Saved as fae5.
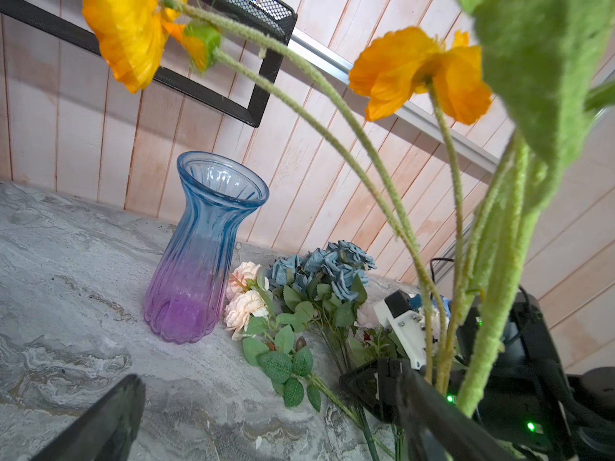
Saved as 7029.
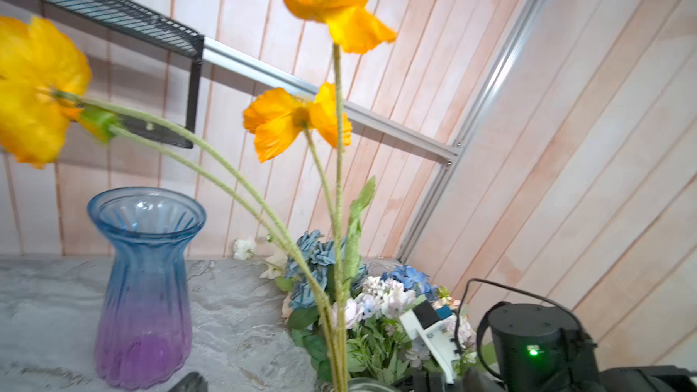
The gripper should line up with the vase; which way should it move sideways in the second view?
Left

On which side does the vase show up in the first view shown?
Left

